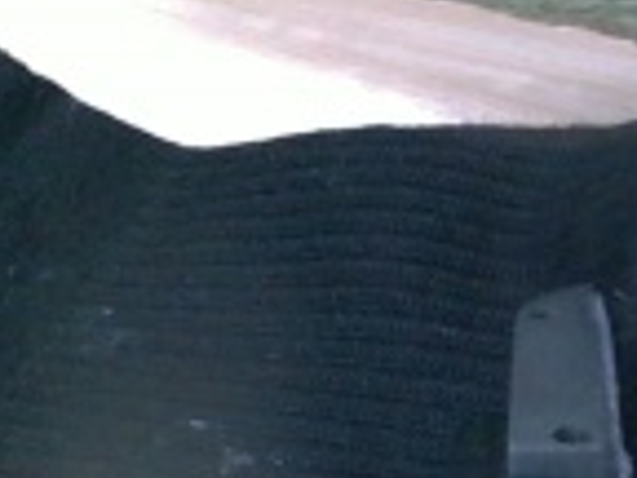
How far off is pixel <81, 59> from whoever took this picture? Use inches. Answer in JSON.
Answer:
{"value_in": 8.0}
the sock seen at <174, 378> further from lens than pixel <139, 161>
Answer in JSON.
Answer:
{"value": false}
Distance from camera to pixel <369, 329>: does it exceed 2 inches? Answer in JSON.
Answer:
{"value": true}
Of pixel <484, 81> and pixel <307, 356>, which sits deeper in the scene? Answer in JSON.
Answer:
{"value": "pixel <484, 81>"}
